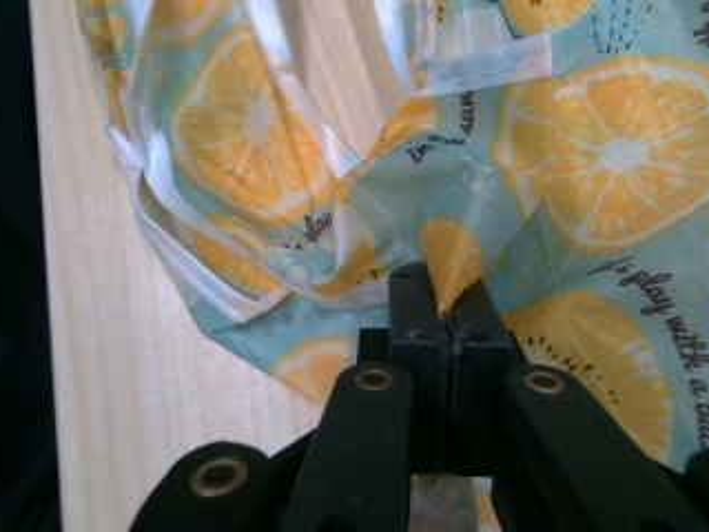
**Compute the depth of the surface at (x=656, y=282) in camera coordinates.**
around 108 millimetres

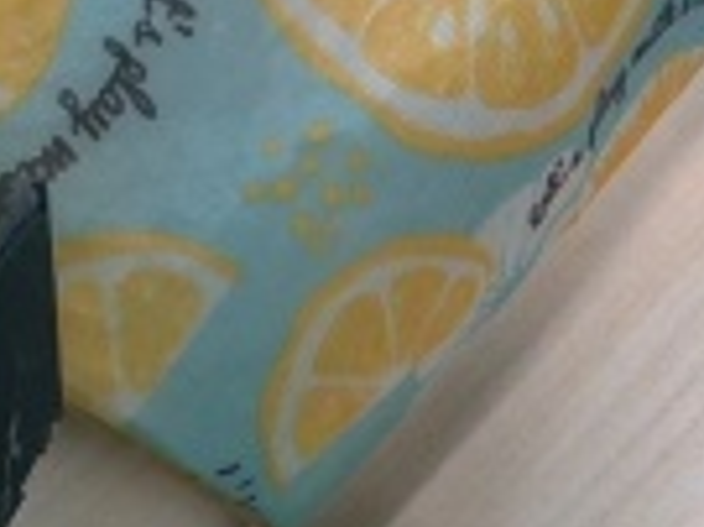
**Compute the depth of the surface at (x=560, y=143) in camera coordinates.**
around 133 millimetres

